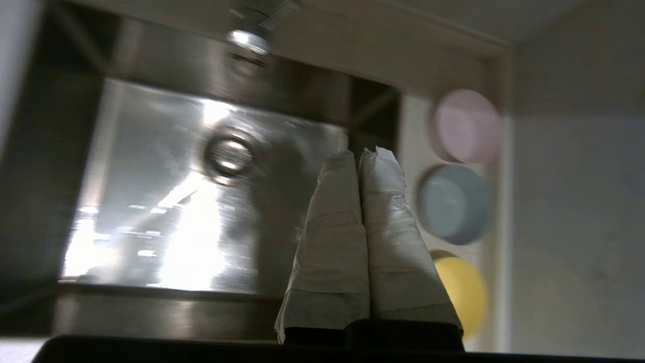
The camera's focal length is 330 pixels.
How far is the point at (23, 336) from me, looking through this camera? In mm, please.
360mm
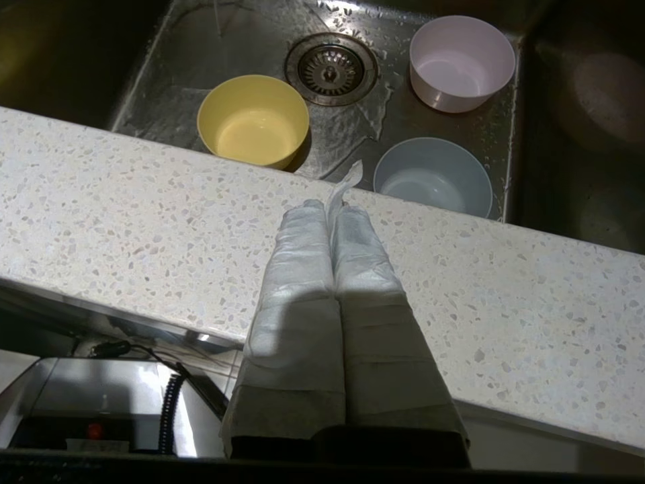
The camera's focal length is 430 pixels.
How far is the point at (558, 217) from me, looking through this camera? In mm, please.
386mm
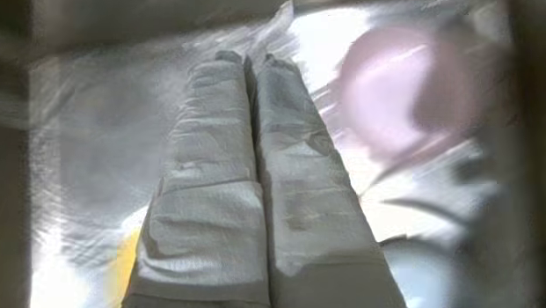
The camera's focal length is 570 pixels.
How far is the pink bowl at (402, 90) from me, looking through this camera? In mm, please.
481mm
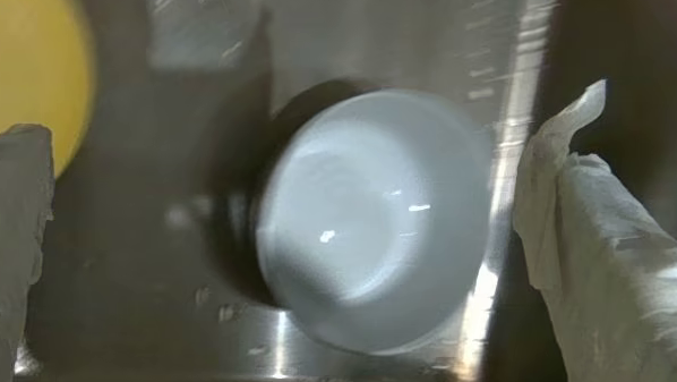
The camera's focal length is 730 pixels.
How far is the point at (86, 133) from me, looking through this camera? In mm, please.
301mm
